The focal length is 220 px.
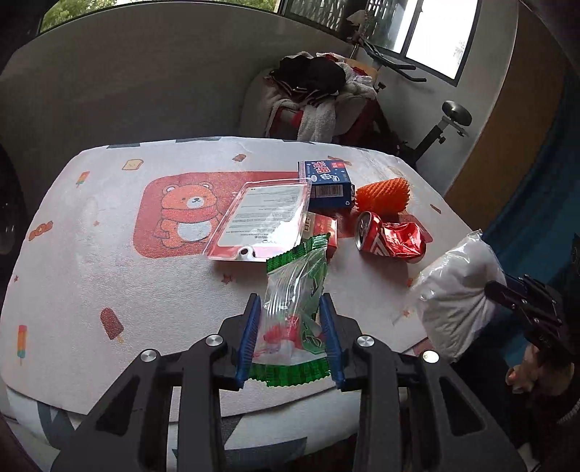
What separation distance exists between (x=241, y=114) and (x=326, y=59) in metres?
0.58

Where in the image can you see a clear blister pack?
(265, 218)

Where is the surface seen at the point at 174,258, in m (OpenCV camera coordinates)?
(-0.131, 0.020, 0.234)

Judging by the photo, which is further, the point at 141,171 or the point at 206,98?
the point at 206,98

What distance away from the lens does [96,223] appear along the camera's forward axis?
230 mm

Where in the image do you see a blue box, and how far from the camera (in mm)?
[326,180], 321 mm

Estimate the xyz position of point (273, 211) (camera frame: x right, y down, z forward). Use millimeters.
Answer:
(-18, -36, 270)

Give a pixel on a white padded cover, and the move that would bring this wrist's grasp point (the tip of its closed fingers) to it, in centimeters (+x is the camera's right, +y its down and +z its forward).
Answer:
[109, 272], offset (-20.7, 0.1, 6.4)

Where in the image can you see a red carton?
(324,227)

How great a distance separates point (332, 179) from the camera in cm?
32.1

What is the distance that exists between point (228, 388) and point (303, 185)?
0.28 metres

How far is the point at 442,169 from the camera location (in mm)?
1191

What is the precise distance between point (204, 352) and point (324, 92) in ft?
3.44

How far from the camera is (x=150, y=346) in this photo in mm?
162

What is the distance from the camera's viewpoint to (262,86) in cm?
96.7

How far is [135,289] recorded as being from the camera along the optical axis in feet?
0.64

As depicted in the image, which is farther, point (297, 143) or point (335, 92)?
point (335, 92)

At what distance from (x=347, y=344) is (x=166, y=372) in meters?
0.07

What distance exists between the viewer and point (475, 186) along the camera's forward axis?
75.2 cm

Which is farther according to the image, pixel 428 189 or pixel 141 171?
pixel 428 189

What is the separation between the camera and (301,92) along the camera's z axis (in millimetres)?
891

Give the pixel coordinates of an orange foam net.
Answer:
(384, 194)

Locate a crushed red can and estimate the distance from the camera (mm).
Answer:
(392, 238), 281 mm
